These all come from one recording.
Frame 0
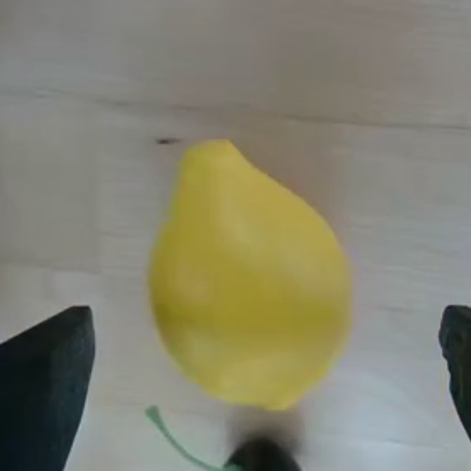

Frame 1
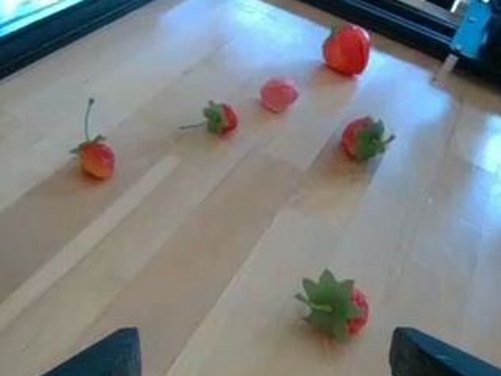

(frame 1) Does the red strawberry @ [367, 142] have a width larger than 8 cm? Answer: No.
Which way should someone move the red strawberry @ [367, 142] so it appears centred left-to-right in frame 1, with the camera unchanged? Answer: left
